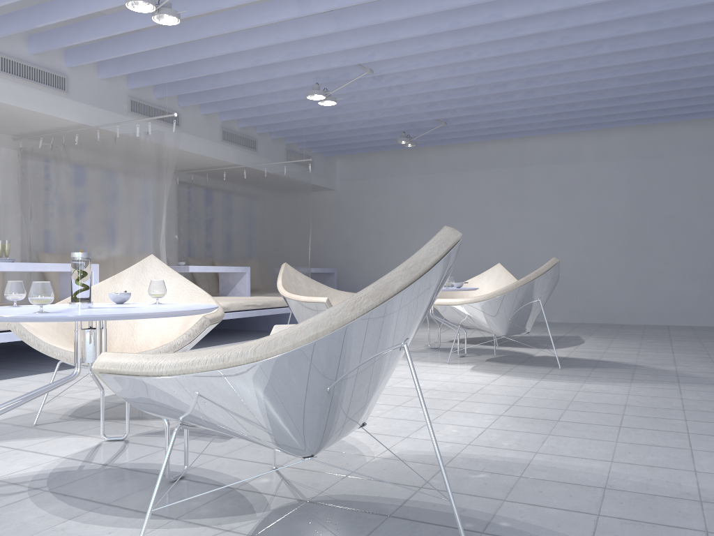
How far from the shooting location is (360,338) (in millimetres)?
1342

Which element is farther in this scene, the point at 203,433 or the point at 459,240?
the point at 203,433

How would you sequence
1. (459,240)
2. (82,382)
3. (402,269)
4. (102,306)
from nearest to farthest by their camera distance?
(402,269), (459,240), (102,306), (82,382)

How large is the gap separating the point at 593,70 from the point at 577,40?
1054mm

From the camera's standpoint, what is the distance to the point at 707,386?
349cm

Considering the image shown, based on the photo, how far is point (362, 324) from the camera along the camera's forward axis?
1.32 meters

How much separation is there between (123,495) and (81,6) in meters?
3.69

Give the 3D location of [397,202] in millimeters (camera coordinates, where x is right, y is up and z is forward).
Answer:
(618, 987, 9366)

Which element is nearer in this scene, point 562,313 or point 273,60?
point 273,60

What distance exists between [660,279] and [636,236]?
2.02 ft

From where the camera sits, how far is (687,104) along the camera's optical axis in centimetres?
666

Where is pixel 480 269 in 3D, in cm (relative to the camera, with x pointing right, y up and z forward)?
(176, -1, 880)

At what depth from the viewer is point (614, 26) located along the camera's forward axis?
472 cm

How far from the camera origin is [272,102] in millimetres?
6497

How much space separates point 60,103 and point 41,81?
231mm

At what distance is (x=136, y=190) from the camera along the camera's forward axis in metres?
5.30

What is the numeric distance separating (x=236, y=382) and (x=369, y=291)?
1.10 feet

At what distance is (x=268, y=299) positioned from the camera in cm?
633

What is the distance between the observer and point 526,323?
438 cm

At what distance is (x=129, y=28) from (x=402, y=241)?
5.51m

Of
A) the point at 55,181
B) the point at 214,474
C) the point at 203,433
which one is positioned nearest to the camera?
the point at 214,474

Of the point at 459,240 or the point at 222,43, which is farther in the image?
the point at 222,43

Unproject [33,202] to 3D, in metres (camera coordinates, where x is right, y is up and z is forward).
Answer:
(-3.01, 0.61, 5.75)
